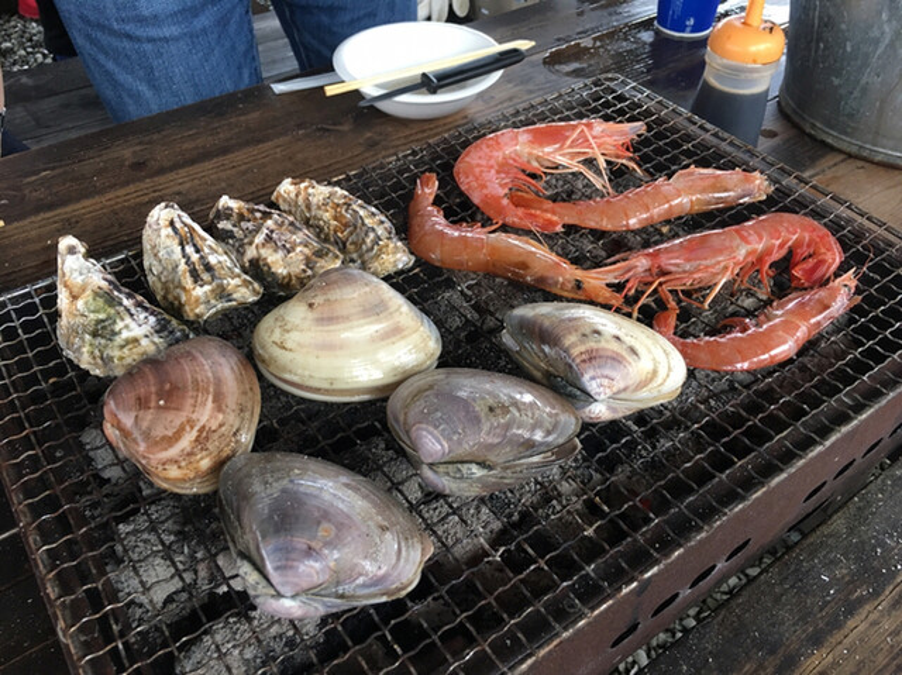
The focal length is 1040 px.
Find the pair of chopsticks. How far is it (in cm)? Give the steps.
Pixel: (424, 68)
Edge pixels: (323, 90), (534, 42)
Apparent span = sqrt((534 - 323)**2 + (90 - 42)**2) = 216 px
Physical span ~ 16.5 cm
Distance from the camera = focal length * physical span / apparent span = 1040 * 16.5 / 216 = 79.4 cm
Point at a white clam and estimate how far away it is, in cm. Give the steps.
Pixel: (344, 338)
Edge pixels: (254, 345), (437, 333)
Apparent span = sqrt((437 - 254)**2 + (345 - 333)**2) = 183 px
Physical span ~ 10.6 cm
Distance from the camera = focal length * physical span / apparent span = 1040 * 10.6 / 183 = 60.2 cm
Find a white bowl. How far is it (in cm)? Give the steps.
Pixel: (412, 54)
Edge pixels: (333, 57), (501, 72)
Apparent span = sqrt((501 - 333)**2 + (72 - 57)**2) = 169 px
Physical span ~ 13.5 cm
Distance from the camera = focal length * physical span / apparent span = 1040 * 13.5 / 169 = 83.1 cm
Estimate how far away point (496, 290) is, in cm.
69.7
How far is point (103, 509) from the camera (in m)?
0.578
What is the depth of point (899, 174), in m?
0.798
